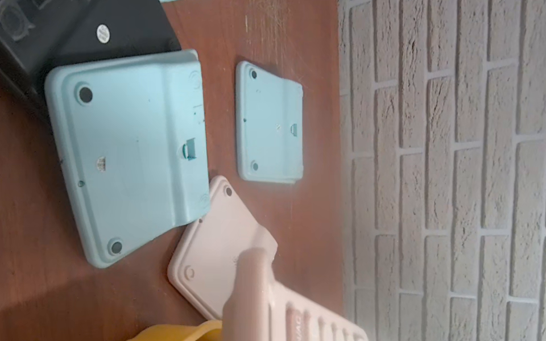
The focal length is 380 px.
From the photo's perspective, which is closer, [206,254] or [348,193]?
[206,254]

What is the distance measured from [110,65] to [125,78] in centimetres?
1.1

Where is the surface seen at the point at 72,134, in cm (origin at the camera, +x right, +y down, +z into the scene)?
(-11.6, -1.8, 22.0)

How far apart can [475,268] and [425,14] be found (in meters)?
0.436

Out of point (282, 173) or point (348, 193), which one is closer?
point (282, 173)

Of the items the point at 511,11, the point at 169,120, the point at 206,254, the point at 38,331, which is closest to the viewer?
the point at 38,331

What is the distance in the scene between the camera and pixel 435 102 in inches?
29.28

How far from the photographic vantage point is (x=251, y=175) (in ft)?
1.411

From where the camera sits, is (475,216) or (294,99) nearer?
(294,99)

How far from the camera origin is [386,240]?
776 mm

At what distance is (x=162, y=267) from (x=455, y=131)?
0.605 m

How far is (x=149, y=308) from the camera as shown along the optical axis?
11.56 inches

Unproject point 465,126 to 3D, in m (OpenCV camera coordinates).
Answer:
(0.336, -0.064, 0.721)

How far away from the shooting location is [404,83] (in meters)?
0.766

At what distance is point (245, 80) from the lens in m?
0.431

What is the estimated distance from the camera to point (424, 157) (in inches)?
29.48

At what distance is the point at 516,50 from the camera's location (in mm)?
692

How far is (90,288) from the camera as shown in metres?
0.247

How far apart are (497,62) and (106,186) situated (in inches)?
27.00

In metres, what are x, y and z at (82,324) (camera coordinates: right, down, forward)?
(-0.129, 0.098, 0.238)

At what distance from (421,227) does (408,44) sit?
31.6cm

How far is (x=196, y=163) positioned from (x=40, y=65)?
4.84 inches

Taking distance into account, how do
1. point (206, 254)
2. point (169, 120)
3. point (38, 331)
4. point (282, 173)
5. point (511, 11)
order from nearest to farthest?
point (38, 331) → point (169, 120) → point (206, 254) → point (282, 173) → point (511, 11)
